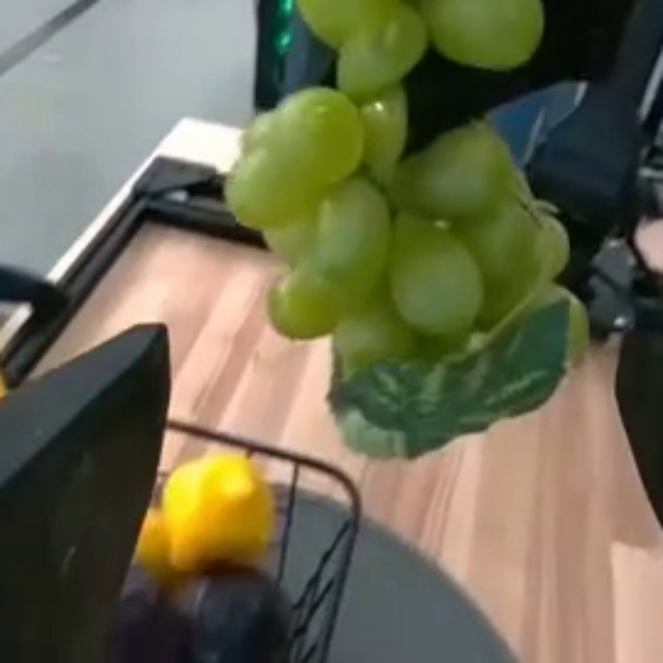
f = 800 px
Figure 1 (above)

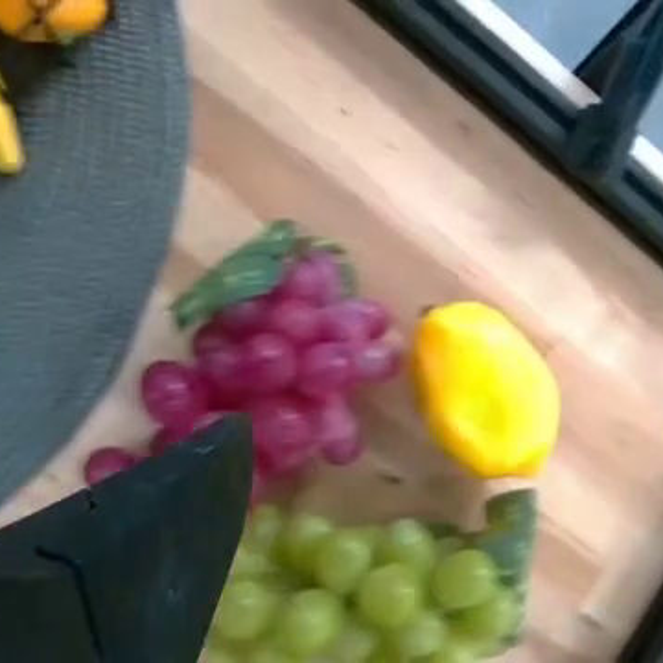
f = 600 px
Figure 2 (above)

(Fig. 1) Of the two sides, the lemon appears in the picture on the left.
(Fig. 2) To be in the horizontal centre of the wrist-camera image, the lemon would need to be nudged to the left.
